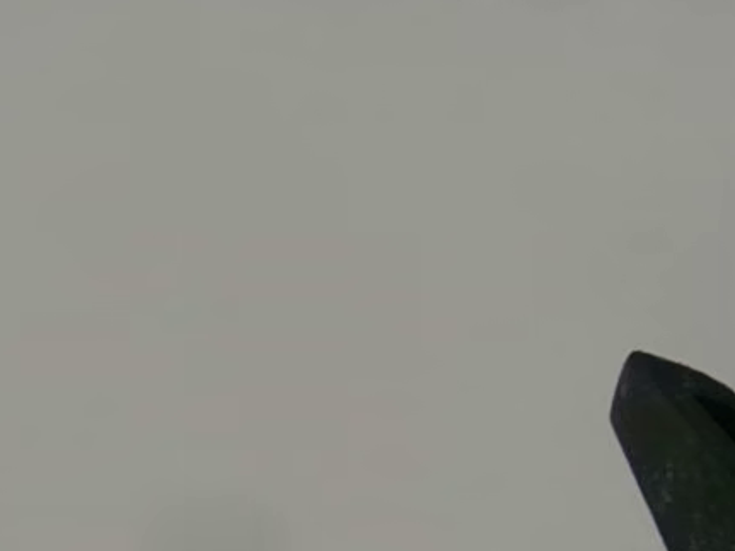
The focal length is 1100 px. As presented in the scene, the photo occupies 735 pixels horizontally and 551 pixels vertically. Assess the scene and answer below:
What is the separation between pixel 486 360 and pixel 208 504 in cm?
7.7

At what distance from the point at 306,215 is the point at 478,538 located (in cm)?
10.4

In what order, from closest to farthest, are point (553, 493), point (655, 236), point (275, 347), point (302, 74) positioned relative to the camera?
1. point (553, 493)
2. point (275, 347)
3. point (655, 236)
4. point (302, 74)

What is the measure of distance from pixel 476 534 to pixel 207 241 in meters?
0.110

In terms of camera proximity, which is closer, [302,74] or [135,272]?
[135,272]

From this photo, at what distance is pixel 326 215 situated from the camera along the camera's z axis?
12.16 inches

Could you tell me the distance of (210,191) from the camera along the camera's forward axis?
1.036 ft

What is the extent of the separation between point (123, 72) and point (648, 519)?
0.204 meters

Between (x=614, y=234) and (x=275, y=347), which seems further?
(x=614, y=234)

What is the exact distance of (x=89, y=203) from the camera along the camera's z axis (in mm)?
313

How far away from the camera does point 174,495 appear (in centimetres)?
25.5

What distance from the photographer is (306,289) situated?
0.293 m

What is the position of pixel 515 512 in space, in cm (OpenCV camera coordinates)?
(3.2, 5.3, 25.3)

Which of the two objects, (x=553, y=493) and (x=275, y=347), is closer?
(x=553, y=493)

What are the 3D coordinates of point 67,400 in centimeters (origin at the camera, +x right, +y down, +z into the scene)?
(-7.6, 3.1, 27.2)

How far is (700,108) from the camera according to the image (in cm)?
33.1

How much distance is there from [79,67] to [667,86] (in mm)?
173

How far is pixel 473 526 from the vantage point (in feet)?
0.825

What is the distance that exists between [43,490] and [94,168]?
0.353ft

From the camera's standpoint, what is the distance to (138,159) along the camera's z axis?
324 mm

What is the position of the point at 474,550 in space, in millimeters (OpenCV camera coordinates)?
(23, 61, 248)

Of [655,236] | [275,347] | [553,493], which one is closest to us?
[553,493]

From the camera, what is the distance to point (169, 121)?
1.093 feet
